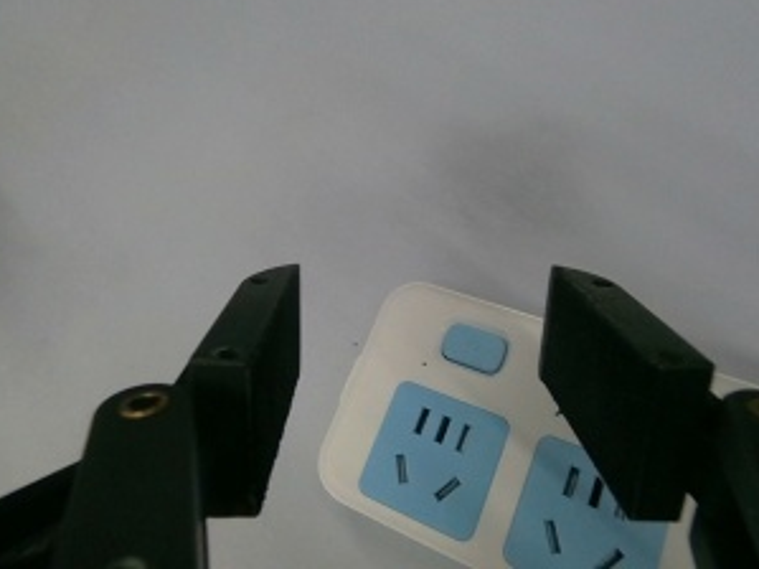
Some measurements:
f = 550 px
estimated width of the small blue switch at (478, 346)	1.2 centimetres
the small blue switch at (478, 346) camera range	16.1 centimetres
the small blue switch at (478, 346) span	1.7 centimetres
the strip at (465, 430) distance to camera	15.3 centimetres
